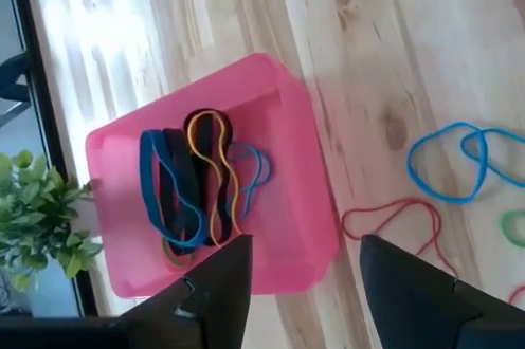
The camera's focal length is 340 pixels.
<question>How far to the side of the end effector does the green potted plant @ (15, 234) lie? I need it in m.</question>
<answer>0.288 m to the left or so.</answer>
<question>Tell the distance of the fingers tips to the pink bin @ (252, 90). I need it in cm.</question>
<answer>Estimated at 24.8 cm.</answer>
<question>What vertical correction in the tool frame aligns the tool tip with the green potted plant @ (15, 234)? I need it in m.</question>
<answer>It's 0.105 m down.</answer>
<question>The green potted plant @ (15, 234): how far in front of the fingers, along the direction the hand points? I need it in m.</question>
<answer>Approximately 0.219 m.</answer>
